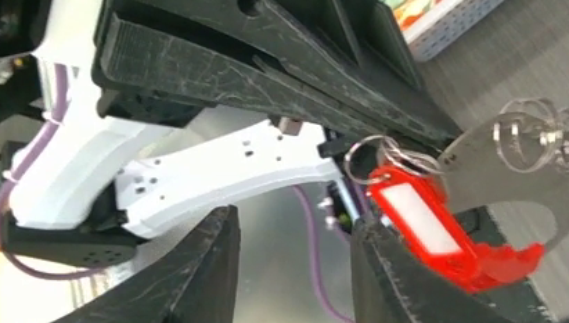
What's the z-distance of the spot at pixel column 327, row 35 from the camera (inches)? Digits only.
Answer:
8.7
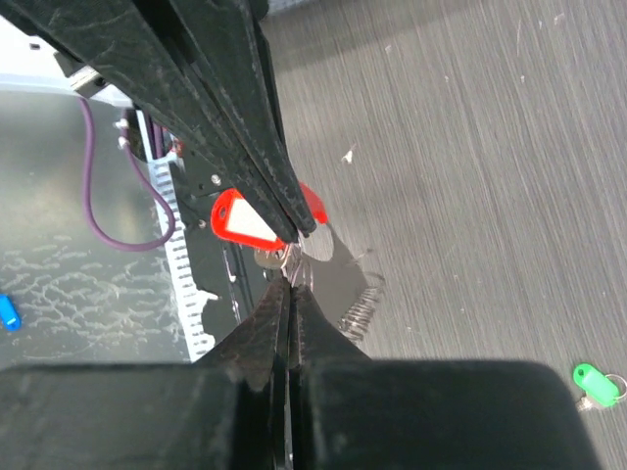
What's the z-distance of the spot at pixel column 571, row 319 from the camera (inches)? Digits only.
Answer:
16.4
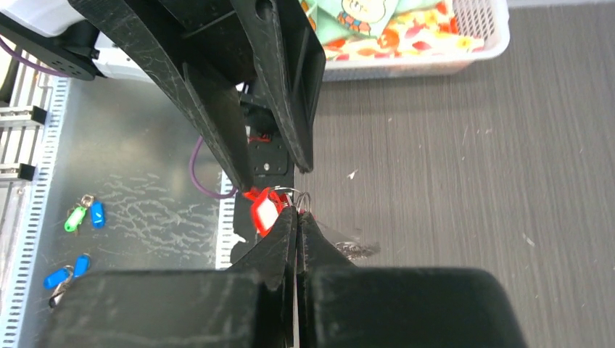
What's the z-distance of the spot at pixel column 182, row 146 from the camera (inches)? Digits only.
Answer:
22.7
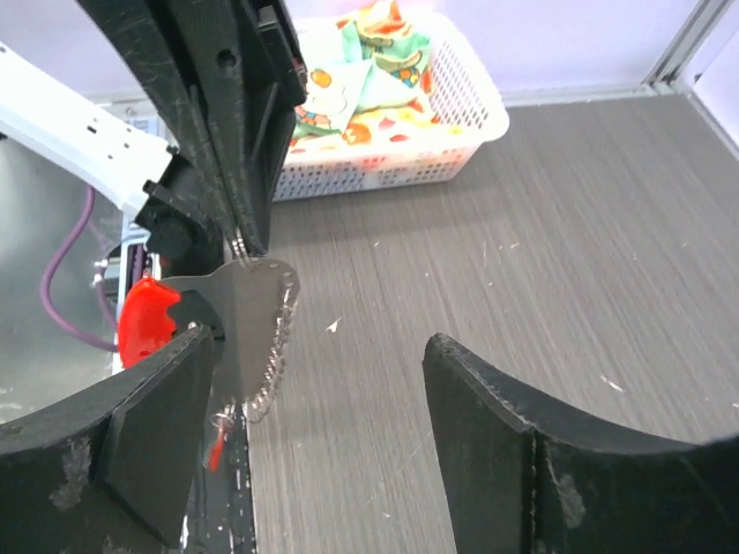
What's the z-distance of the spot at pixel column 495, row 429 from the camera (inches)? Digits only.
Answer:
3.5
